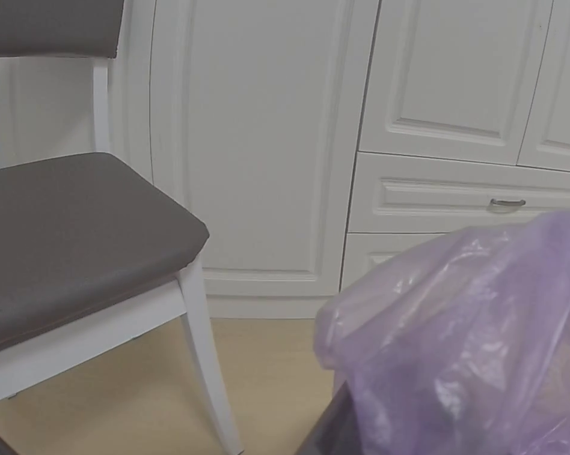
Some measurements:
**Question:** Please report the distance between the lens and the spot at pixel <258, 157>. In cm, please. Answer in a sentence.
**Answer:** Seen from the camera, the spot at pixel <258, 157> lies at a depth of 60.5 cm.

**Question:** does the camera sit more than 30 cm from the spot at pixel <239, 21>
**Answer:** yep

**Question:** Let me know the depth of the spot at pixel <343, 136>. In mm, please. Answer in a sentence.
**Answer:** In this image, the depth of the spot at pixel <343, 136> is roughly 575 mm.

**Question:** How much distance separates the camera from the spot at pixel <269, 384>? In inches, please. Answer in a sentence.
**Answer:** The spot at pixel <269, 384> has a depth from the camera of 25.3 in.

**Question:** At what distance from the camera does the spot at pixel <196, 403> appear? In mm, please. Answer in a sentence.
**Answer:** The camera sees the spot at pixel <196, 403> at a depth of 601 mm.

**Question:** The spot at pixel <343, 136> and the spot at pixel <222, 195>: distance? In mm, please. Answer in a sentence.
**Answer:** distance from the spot at pixel <343, 136> to the spot at pixel <222, 195> is roughly 267 mm

